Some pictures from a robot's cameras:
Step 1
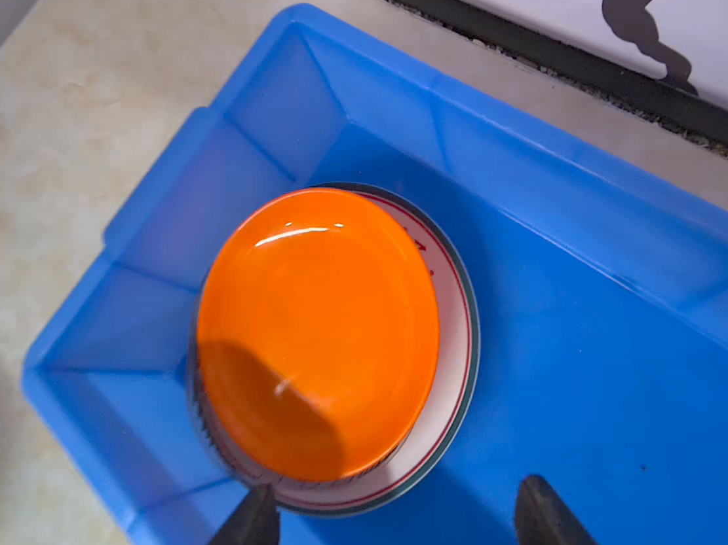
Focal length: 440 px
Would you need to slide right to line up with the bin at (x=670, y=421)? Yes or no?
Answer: Yes
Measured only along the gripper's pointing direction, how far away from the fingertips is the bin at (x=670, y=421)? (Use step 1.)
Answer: 107 mm
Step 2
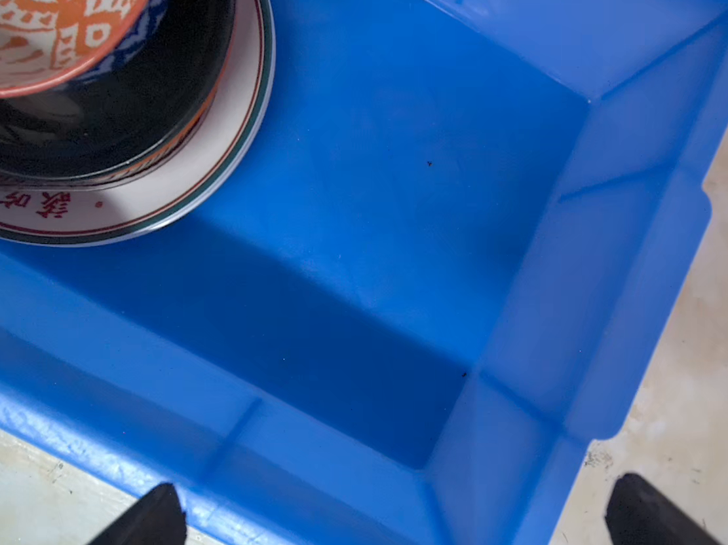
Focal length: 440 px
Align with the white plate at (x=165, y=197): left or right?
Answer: Left
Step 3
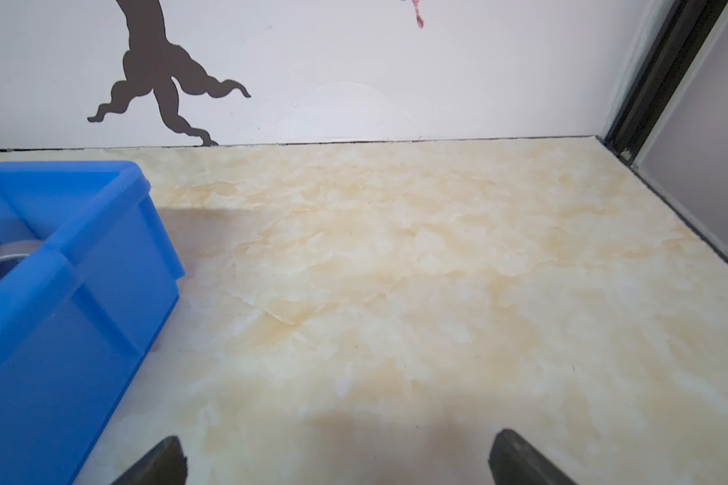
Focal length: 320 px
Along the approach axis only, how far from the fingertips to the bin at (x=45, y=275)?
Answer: 53 mm
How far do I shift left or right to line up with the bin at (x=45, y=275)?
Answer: 117 mm to the left
